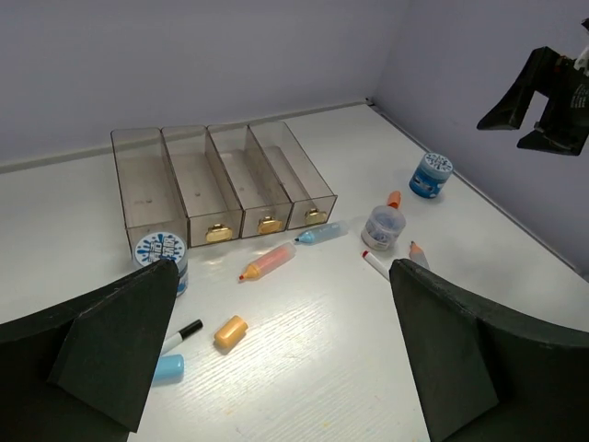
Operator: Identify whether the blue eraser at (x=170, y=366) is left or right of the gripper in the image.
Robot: left
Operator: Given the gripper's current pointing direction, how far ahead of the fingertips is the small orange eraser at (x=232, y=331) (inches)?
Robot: around 3.8 in
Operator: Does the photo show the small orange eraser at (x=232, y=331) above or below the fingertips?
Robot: below
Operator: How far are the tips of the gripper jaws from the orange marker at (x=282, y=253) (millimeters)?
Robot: around 400 mm
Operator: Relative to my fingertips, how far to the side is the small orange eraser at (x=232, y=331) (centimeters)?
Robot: 7.3 cm left
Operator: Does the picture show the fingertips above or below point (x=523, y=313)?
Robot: above
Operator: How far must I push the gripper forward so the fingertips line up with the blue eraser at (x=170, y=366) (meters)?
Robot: around 0.050 m
